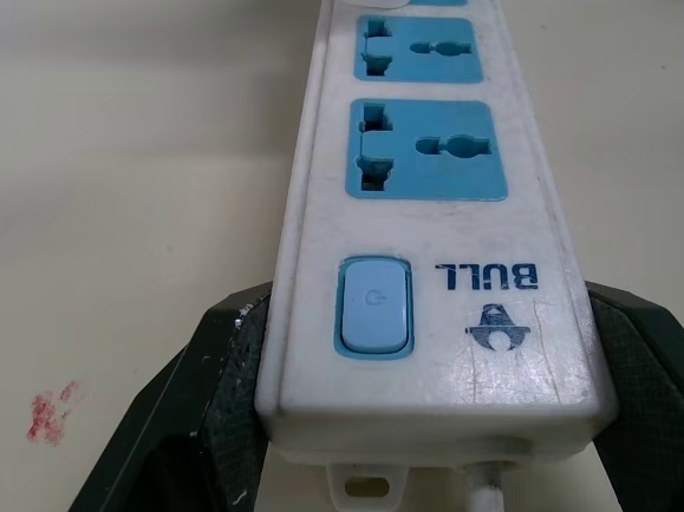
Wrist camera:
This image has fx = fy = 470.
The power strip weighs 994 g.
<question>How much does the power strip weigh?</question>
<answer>994 g</answer>
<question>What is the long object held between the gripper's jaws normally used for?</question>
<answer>It is used to supply mains power to several electrical devices from one outlet.</answer>
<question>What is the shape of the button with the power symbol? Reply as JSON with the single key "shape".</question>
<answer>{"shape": "rounded rectangle"}</answer>
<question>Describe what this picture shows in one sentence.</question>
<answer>A white power strip with blue sockets and a blue switch sits between two dark gripper jaws above a pale surface with a red smudge on it.</answer>
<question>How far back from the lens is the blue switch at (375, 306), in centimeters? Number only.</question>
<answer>8</answer>
